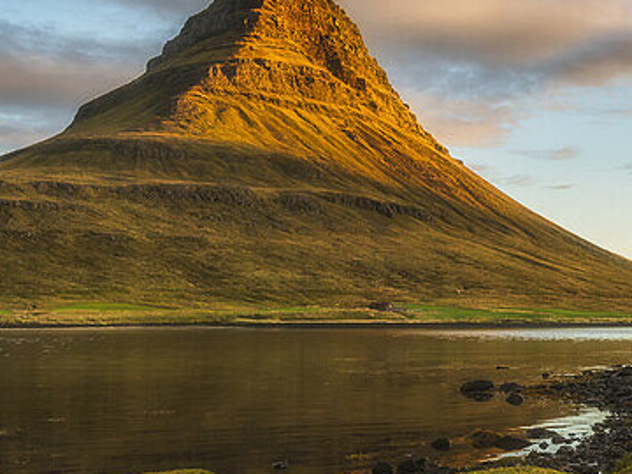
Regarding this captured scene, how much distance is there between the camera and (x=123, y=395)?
5864 cm

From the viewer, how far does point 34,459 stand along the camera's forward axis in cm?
3725

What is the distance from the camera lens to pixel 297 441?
40053 millimetres

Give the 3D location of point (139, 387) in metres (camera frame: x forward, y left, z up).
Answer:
(64.03, 11.85, -10.95)

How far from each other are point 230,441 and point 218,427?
4.31 m

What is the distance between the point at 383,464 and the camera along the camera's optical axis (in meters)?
32.0

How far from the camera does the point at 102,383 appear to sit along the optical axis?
66403 mm

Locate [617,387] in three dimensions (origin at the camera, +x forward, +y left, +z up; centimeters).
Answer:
(6116, -2293, -1144)

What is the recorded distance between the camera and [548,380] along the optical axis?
69.6 meters

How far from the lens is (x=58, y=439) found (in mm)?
41834

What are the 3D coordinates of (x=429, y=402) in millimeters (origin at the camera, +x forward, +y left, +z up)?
(54762, -7539, -10920)

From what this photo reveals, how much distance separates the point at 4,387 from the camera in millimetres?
64767

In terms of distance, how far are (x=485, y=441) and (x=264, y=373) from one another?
38.5 meters

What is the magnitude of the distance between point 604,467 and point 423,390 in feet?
110

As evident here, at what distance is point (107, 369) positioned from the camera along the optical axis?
7870 centimetres
